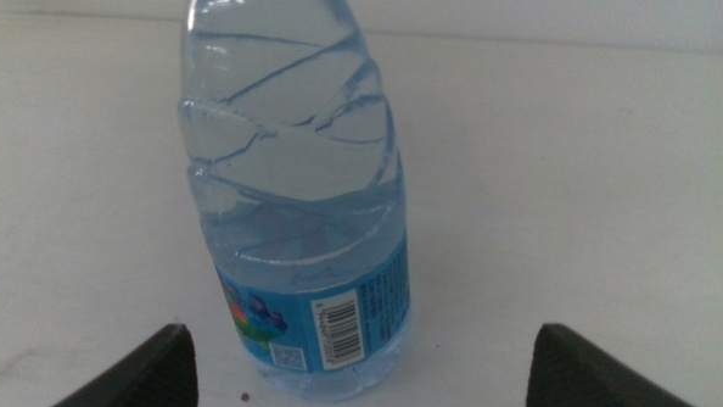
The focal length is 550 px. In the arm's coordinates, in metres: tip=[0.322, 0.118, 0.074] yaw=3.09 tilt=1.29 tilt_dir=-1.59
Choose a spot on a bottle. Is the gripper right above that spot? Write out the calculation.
Bottle: pixel (326, 288)
Going straight down, the gripper lands: below the picture
Gap right in the picture ≈ -0.010 m
Gap up in the picture ≈ 0.041 m
Picture right, in the arm's axes = (cos(yaw), sin(yaw)) = (cos(3.09), sin(3.09)) = (-0.999, 0.052)
Picture up, in the arm's axes = (-sin(yaw), cos(yaw)) = (-0.052, -0.999)
Move = gap right × picture right + gap up × picture up = -0.010 × (-0.999, 0.052) + 0.041 × (-0.052, -0.999) = (0.008, -0.041) m
Goal = tip + move = (0.322, 0.118) + (0.008, -0.041) = (0.330, 0.077) m
Length of the move = √(0.008² + (-0.041)²) = 0.042 m
Lined up (within 0.02 m)? 0.042 ≥ 0.02, so no
